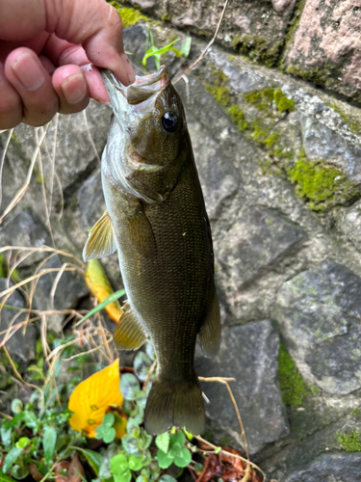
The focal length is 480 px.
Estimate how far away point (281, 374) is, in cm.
35.4
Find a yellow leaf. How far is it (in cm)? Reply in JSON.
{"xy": [95, 399], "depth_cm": 38.1}
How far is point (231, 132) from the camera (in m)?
0.353
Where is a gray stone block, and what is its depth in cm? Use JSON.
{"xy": [247, 387], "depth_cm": 36.1}
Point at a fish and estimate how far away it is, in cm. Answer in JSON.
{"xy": [158, 245], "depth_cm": 27.7}
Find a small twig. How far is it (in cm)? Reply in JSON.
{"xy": [234, 404], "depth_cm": 36.4}
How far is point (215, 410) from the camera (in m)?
0.373
